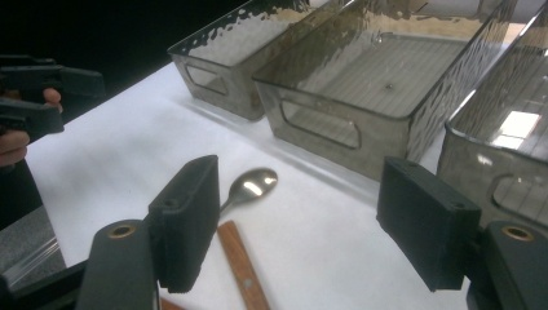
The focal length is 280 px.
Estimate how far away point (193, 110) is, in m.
0.405
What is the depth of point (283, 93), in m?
0.249
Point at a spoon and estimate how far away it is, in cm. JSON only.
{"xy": [256, 182], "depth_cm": 27.6}
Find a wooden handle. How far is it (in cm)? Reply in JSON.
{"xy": [226, 230], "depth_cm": 23.5}
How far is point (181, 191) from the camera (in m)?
0.074
